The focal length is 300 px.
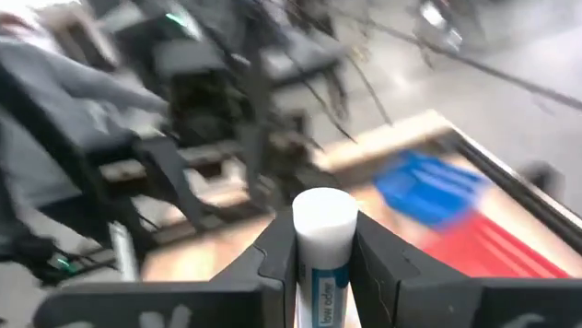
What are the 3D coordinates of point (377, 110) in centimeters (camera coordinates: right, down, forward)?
(77.3, -48.4, 268.1)

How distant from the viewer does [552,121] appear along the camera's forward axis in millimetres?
1893

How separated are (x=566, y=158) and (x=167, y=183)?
6.990 ft

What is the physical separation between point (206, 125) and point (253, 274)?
21.1cm

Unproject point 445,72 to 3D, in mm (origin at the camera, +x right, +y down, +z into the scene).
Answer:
(1505, -894, 2896)

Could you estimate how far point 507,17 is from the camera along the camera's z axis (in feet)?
11.414

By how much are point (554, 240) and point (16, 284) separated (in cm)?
104.7

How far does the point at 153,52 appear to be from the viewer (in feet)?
0.848

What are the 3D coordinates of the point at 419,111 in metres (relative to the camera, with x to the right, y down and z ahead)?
(1.069, -0.441, 2.476)

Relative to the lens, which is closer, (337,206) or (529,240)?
(337,206)

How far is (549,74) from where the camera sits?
233.0 centimetres

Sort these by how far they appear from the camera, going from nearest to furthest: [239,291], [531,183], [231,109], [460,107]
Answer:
[239,291]
[231,109]
[531,183]
[460,107]

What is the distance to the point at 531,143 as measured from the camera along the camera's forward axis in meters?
1.791

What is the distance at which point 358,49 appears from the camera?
388.8 centimetres

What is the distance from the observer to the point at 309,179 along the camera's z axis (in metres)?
0.657

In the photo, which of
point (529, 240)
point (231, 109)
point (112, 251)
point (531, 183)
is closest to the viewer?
point (231, 109)

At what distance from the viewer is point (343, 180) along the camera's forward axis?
2.193ft

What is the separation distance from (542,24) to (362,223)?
419.0cm

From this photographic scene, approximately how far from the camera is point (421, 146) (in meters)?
0.676

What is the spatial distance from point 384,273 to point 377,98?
301.6 centimetres

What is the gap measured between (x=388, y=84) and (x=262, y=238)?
10.711ft

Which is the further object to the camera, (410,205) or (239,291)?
(410,205)

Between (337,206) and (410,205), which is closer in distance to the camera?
(337,206)
